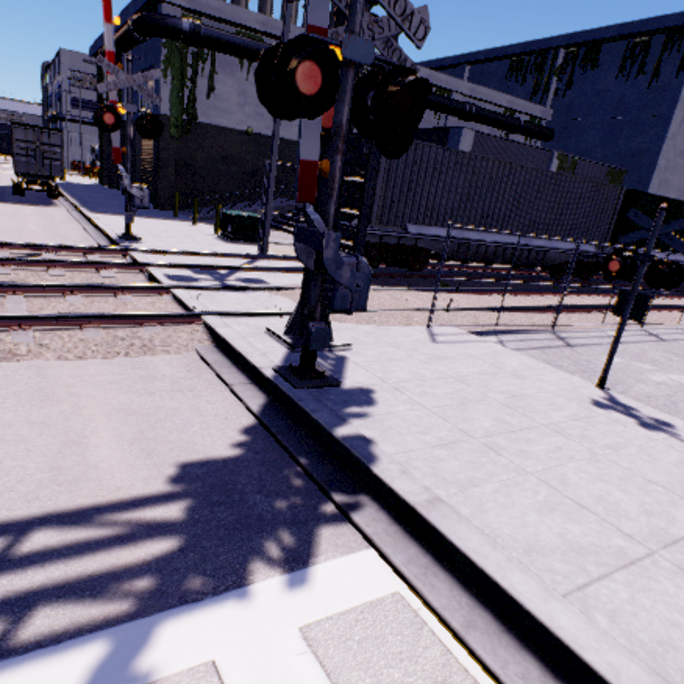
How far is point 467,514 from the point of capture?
4.22 m

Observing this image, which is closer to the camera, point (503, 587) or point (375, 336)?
point (503, 587)

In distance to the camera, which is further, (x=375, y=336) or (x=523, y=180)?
(x=523, y=180)

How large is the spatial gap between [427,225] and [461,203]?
150cm

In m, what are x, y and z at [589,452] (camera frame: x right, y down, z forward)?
(2.84, 1.28, 5.83)

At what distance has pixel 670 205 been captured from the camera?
23.7 meters

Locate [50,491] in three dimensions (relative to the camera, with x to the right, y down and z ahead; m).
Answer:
(-2.45, 1.26, 4.03)

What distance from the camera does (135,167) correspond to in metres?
34.7

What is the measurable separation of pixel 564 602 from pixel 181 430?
12.8ft

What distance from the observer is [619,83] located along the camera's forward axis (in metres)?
37.5

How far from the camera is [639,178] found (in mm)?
35915

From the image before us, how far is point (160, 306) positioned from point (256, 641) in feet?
24.8

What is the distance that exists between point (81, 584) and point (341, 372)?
176 inches

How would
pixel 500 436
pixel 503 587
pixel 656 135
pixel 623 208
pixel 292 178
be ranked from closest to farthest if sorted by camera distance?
pixel 503 587, pixel 500 436, pixel 623 208, pixel 292 178, pixel 656 135

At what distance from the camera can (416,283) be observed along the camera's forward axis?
1644 cm

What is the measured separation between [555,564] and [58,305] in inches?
338

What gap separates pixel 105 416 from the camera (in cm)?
539

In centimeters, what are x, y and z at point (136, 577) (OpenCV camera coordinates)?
(-142, 163, 331)

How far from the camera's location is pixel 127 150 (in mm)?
15474

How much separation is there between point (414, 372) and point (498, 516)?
3.50 metres

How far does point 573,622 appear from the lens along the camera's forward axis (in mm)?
3201

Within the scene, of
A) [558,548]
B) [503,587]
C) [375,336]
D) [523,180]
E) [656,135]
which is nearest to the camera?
[503,587]

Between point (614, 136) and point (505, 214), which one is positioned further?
point (614, 136)
